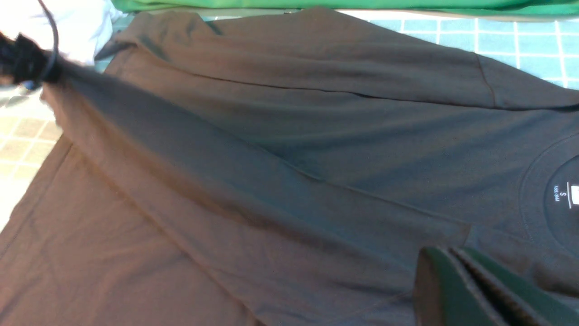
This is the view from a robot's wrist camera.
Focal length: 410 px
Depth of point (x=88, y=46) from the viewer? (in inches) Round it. Looks like 25 in.
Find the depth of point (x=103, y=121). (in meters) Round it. Close to 0.54 m.
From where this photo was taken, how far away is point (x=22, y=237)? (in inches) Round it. 19 in.
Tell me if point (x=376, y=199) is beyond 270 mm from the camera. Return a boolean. True
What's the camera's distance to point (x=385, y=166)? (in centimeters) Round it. 46 cm, roughly.
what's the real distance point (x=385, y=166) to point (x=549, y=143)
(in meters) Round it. My estimate is 0.18 m.
